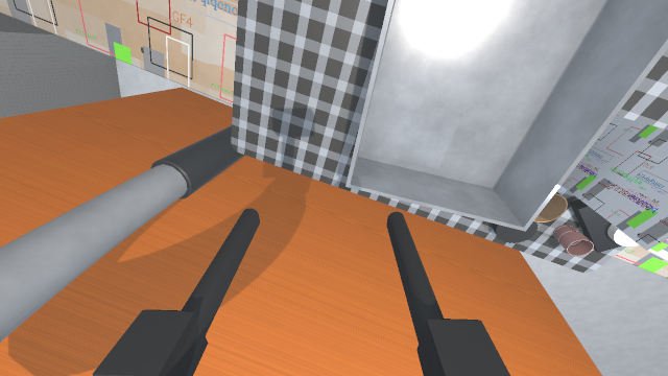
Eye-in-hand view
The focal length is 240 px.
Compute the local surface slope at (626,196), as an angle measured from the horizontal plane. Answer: 90°
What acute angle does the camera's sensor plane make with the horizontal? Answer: 31°
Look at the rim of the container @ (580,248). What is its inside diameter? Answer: 30 millimetres
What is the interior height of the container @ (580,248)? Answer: 38 millimetres
